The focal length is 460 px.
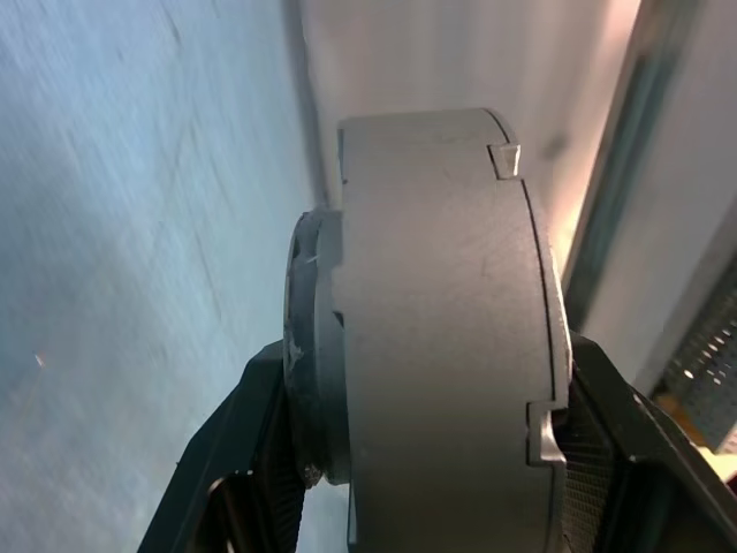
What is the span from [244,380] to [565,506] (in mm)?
58

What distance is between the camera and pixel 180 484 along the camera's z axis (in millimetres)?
63

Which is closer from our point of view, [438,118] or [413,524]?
[413,524]

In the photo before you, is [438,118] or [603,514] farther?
[438,118]

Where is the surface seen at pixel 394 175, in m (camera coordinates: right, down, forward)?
(0.004, -0.018, 0.078)

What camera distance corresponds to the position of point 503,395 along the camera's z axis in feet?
0.210

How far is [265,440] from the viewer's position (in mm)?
66

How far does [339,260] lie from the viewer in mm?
75

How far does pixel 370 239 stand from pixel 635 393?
4.8 cm

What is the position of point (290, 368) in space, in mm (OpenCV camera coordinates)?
(-13, 14, 73)

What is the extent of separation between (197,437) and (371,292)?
0.035 metres

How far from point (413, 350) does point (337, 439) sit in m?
0.021

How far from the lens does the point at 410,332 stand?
0.065 metres

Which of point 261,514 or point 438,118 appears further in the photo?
point 438,118

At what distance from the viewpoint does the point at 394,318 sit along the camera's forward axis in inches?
2.59

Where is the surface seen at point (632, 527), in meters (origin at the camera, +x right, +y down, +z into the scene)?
(0.036, 0.034, 0.062)

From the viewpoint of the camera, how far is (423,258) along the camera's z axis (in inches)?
2.74

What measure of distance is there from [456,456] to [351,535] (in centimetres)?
2.0

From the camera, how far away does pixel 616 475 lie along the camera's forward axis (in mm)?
61

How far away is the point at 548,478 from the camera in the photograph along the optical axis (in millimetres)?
65
